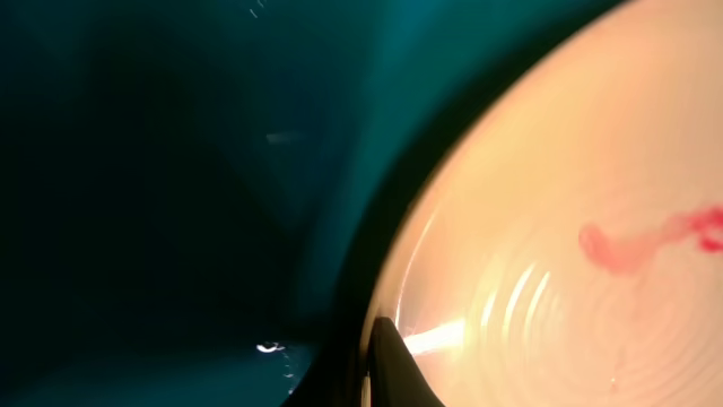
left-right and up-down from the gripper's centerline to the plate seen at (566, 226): Right by 5 centimetres, up by 2 centimetres.
